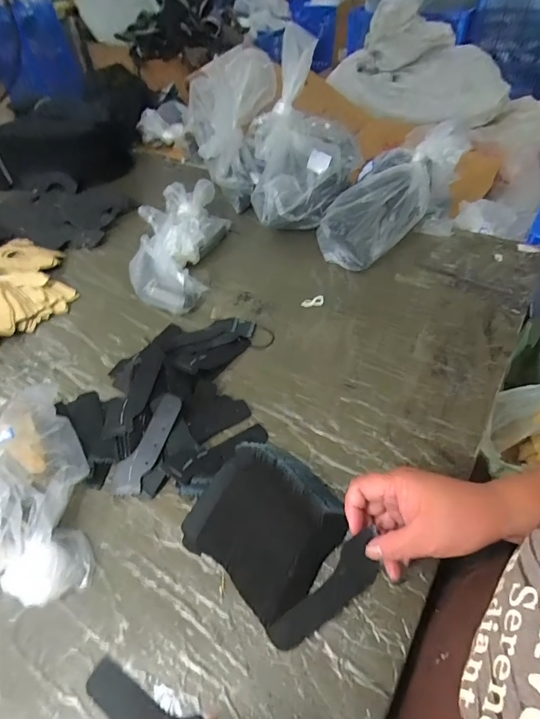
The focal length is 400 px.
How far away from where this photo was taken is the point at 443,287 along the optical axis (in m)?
0.612

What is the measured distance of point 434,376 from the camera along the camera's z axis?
1.656ft

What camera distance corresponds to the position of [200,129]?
2.267 feet

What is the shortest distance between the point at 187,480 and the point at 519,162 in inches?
38.35

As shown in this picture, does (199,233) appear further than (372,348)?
Yes

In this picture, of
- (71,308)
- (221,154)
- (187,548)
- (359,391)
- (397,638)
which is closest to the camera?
(397,638)

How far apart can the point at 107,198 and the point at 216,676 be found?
2.752 ft

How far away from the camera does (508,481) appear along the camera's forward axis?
33.7cm

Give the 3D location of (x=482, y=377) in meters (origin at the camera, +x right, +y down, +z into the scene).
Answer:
(0.263, 0.022, 0.496)

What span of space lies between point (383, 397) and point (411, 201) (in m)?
0.347

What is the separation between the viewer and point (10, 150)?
0.860 m

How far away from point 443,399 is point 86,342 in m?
0.500

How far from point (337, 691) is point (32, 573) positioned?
0.925ft

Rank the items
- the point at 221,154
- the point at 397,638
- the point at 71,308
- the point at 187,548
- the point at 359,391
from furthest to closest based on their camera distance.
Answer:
1. the point at 221,154
2. the point at 71,308
3. the point at 359,391
4. the point at 187,548
5. the point at 397,638

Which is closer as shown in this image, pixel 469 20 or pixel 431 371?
pixel 431 371

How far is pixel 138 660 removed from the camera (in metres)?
0.337

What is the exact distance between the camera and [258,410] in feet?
1.621

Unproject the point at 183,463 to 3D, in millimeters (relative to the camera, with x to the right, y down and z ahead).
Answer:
(-95, 115, 441)

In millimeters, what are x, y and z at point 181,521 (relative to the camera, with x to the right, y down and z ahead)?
(-91, 167, 413)

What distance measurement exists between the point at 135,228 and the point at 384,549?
0.717 meters

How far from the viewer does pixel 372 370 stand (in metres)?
0.523

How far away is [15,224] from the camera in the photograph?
76.6cm

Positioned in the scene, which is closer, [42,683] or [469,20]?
[42,683]
